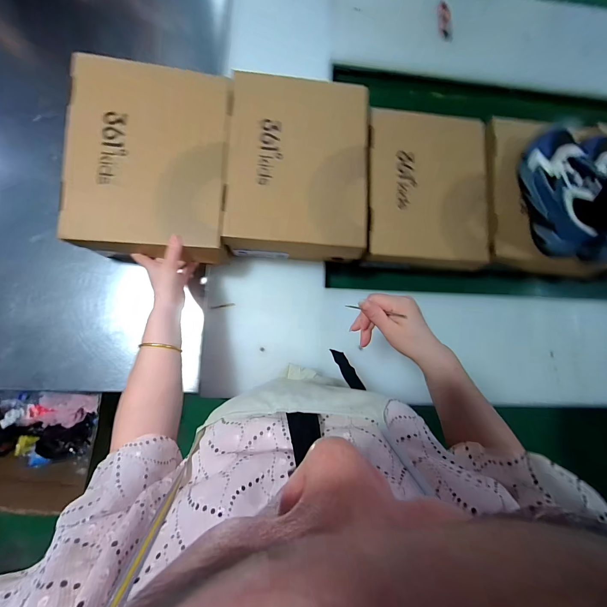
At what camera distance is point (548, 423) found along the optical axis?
1096 millimetres

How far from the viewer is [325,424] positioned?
0.968 ft

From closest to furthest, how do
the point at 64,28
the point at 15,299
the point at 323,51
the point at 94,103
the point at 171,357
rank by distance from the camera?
the point at 171,357 < the point at 94,103 < the point at 15,299 < the point at 323,51 < the point at 64,28

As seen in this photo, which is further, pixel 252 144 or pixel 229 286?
pixel 229 286

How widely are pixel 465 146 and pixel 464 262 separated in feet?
0.792

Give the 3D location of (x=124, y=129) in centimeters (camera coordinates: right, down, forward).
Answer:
(-29.9, -29.1, 49.3)

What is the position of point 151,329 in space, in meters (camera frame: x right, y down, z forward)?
(-0.220, 0.038, 0.429)

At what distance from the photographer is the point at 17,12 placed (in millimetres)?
829

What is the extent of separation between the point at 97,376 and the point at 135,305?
0.150m

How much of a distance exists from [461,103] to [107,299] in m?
0.949

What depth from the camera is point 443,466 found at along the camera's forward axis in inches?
9.46

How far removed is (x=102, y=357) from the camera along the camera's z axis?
22.29 inches

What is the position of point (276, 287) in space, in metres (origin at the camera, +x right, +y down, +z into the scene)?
(-0.056, -0.035, 0.623)

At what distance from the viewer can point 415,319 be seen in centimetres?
38.1

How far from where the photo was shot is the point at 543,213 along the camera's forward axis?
583mm

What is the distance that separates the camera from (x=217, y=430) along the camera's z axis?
0.294 meters

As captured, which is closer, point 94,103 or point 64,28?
point 94,103

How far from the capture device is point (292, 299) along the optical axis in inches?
24.79

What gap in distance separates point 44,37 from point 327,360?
1.262 metres

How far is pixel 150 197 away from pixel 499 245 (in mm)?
748

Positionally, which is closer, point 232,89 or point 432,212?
point 232,89

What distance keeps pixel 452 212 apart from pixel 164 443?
63.1 cm

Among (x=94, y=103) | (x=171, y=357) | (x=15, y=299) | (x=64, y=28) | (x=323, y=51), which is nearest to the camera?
(x=171, y=357)
